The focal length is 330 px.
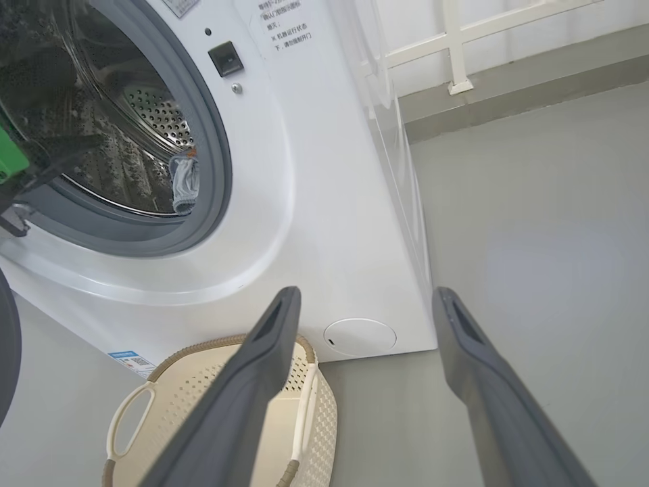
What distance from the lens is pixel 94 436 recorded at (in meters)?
0.668

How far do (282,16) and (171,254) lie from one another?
0.321 meters

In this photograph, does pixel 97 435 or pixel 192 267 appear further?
pixel 97 435

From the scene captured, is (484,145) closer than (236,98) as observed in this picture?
No

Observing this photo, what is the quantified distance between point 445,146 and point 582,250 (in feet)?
1.642

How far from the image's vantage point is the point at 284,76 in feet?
0.844

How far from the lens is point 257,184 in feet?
1.151

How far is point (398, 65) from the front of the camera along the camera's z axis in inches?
38.88

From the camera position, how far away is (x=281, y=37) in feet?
0.786

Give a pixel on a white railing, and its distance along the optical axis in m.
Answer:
(456, 47), 0.916 m

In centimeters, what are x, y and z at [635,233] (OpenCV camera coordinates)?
(50.8, -1.6, 48.3)

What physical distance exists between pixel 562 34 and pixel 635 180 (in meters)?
0.655

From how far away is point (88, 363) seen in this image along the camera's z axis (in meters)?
0.839

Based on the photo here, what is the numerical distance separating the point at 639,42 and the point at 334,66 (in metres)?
1.135

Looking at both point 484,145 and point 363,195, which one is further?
point 484,145

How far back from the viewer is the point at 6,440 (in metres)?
0.756

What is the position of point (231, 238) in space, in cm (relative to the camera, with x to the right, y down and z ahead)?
(-10.9, -0.6, 40.8)

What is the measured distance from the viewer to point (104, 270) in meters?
0.481
